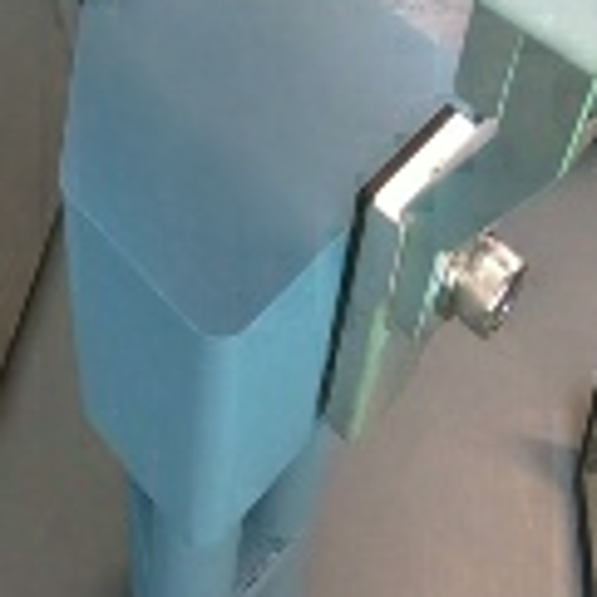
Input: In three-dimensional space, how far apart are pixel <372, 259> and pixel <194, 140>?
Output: 3.4 centimeters
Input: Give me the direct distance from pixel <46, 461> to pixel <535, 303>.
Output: 19.8 centimeters
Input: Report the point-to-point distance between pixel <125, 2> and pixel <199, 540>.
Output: 8.2 centimeters
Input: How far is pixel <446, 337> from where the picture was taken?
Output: 31.2 centimeters
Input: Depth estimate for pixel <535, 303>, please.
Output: 32.8 centimeters
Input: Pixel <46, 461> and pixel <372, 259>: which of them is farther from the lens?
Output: Pixel <46, 461>
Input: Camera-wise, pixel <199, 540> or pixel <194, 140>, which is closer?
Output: Pixel <194, 140>
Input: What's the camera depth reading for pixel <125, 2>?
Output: 14.8 centimeters
